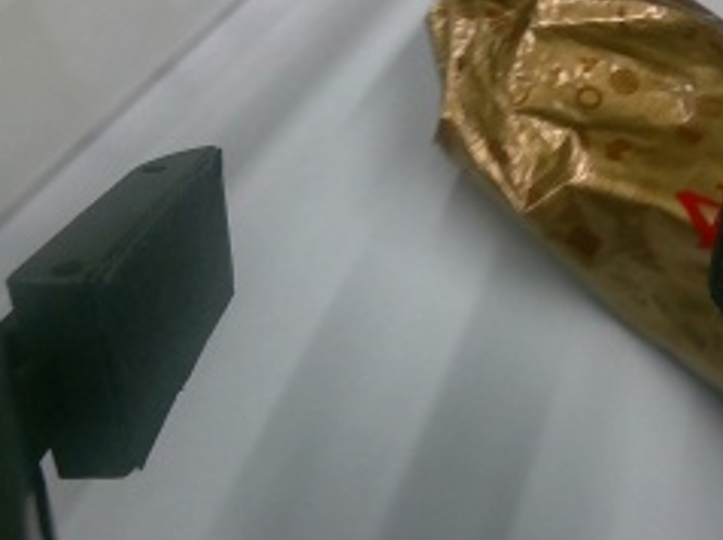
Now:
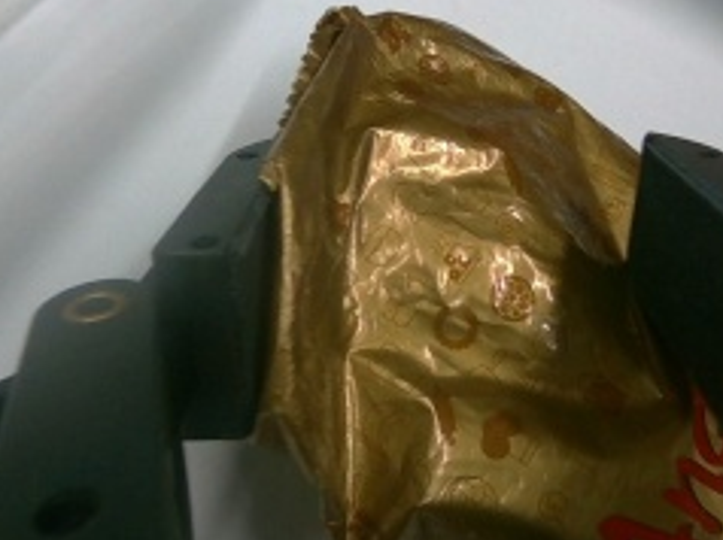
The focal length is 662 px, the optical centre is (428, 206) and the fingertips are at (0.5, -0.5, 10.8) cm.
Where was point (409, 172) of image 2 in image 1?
[558, 12]
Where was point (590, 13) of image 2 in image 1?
out of view
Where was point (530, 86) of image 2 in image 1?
out of view
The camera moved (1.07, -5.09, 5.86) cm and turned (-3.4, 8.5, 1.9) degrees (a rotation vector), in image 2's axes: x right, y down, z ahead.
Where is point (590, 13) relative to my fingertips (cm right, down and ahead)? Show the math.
In image 1: out of view, so can't triangulate
Depth by eye ~ 16.6 cm
Right of the camera = (x - centre x) * depth / focal length = (590 - 428) * 16.6 / 662 = 4.1 cm
Down from the camera = (y - centre y) * depth / focal length = (13 - 206) * 16.6 / 662 = -4.8 cm
From the fingertips = (right, down, depth) - fingertips = (4.1, -4.8, 16.6) - (0.5, -0.5, 10.8) = (3.6, -4.3, 5.8) cm
If I closed now, would that point be between the fingertips? no
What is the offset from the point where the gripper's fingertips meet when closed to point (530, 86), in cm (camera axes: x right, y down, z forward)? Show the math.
In image 1: out of view, so can't triangulate
Depth by eye ~ 10.3 cm
Right of the camera = (x - centre x) * depth / focal length = (530 - 428) * 10.3 / 662 = 1.6 cm
Down from the camera = (y - centre y) * depth / focal length = (86 - 206) * 10.3 / 662 = -1.9 cm
From the fingertips = (right, down, depth) - fingertips = (1.6, -1.9, 10.3) - (0.5, -0.5, 10.8) = (1.1, -1.4, -0.5) cm
If I closed now, would that point be between the fingertips? maybe
